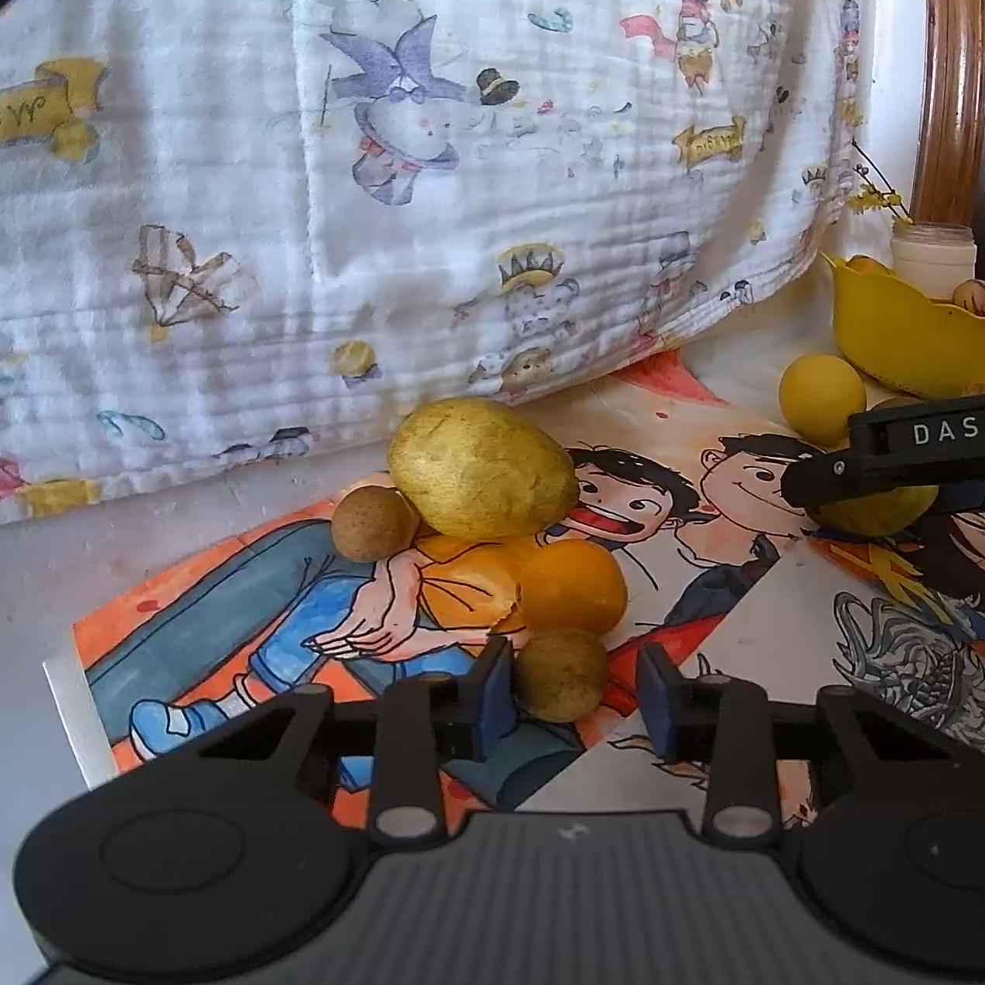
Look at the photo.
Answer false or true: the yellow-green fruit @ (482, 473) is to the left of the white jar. true
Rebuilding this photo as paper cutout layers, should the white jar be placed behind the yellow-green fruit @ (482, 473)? yes
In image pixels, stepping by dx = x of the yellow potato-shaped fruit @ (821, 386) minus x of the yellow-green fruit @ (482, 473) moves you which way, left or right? right
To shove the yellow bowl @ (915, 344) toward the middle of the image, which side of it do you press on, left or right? right
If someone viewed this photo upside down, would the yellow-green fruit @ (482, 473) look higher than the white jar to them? yes
